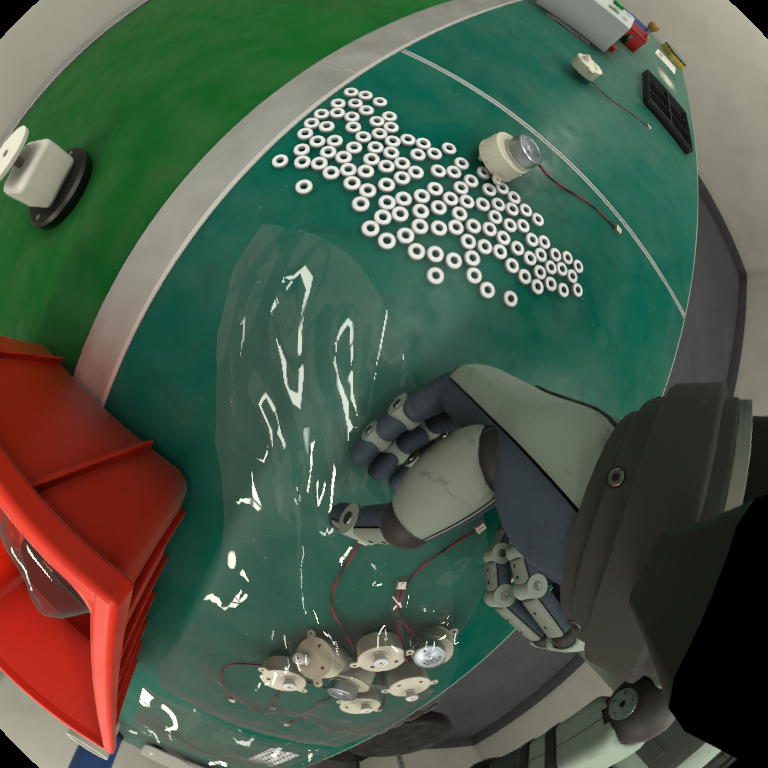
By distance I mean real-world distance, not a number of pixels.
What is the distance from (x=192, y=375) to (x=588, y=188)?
33.0 centimetres

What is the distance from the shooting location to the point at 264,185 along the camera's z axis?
153 millimetres

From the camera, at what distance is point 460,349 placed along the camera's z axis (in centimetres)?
18.0

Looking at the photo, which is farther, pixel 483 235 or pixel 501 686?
pixel 501 686

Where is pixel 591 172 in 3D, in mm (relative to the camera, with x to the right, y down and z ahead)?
(186, -189, 189)

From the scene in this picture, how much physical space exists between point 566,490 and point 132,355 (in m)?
0.218

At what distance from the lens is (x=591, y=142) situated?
0.615 ft

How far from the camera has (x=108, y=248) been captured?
0.140 m

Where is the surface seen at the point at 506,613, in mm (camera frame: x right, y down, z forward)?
(64, 120, 123)

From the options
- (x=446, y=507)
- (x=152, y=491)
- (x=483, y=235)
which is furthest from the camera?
(x=483, y=235)

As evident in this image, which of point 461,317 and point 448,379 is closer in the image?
point 448,379

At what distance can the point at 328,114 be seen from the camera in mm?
151

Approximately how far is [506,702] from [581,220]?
8.982ft

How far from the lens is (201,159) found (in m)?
0.143

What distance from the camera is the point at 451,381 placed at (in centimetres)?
11.4

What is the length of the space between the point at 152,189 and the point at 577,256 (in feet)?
1.022

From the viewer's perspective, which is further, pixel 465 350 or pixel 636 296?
pixel 636 296

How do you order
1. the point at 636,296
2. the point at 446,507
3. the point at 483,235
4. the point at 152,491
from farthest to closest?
the point at 636,296
the point at 483,235
the point at 152,491
the point at 446,507

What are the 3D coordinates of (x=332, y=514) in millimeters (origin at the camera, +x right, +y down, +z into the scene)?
(-23, 59, 130)

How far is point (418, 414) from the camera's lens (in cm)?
13.9

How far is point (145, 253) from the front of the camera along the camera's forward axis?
143 mm

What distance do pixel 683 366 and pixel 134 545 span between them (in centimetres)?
215.0

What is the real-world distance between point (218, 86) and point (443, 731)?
4.301 ft
